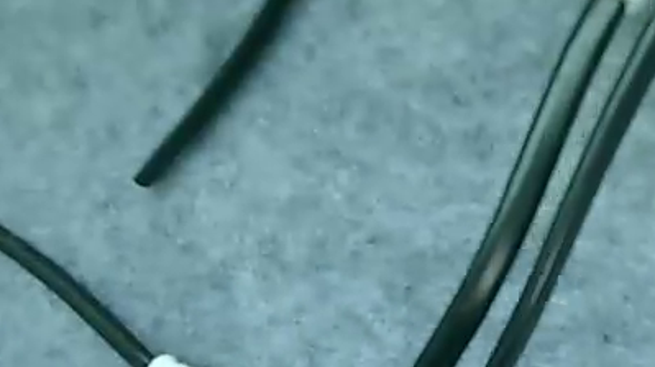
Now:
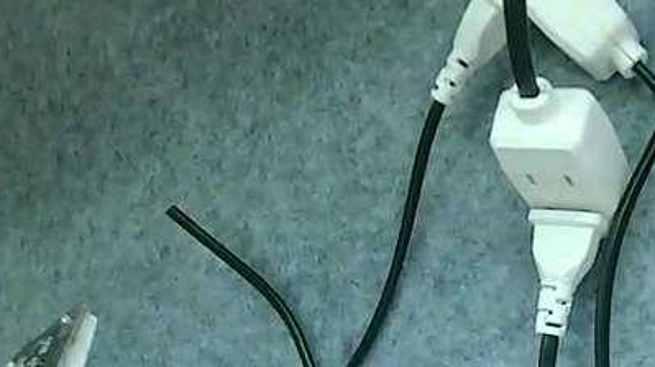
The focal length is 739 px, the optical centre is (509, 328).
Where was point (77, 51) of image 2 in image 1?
out of view
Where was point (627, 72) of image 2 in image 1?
out of view
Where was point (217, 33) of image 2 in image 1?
out of view
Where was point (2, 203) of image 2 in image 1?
out of view
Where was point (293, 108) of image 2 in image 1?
out of view
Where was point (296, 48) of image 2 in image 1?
out of view
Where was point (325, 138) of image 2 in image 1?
out of view
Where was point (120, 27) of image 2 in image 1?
out of view
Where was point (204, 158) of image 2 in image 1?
out of view
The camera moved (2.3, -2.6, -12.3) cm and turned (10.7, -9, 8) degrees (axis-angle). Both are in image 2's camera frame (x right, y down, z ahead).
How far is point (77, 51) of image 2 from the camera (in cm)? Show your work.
Same point in image 1: out of view, so can't triangulate
Estimated depth ~ 33.8 cm
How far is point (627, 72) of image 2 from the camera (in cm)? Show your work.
Same point in image 1: out of view, so can't triangulate
Estimated depth ~ 22.0 cm
